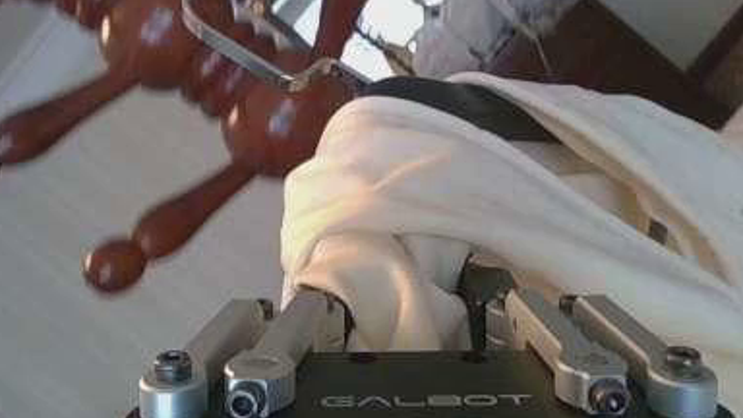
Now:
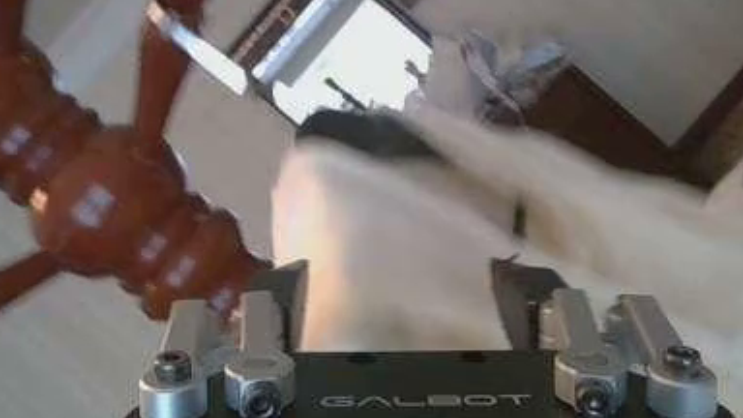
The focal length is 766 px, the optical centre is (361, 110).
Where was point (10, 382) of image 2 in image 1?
[47, 312]
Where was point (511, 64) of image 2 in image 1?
out of view
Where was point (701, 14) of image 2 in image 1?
out of view
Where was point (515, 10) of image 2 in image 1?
out of view
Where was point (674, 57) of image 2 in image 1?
out of view
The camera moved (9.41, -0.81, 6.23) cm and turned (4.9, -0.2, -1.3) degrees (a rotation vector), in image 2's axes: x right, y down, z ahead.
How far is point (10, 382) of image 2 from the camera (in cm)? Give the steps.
Match in image 1: (47, 312)
Lens distortion: small
With the camera's turn undone = (47, 312) rotated by (-4.9, 0.2, 1.3) degrees = (37, 376)
Disparity in x = 37 − 10 = 27 px
Pixels from centre = 37 − 361 = -324 px
Depth = (focal length × move right − pixels from centre × move ahead) / disparity = (766 × 9.41 − (-324) × 6.23) / 27 = (7208.06 − (-2018.52)) / 27 = 9226.58 / 27 = 341.7 cm
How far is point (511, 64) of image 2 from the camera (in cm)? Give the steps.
Match in image 1: out of view, so can't triangulate
Depth ≈ 294.6 cm
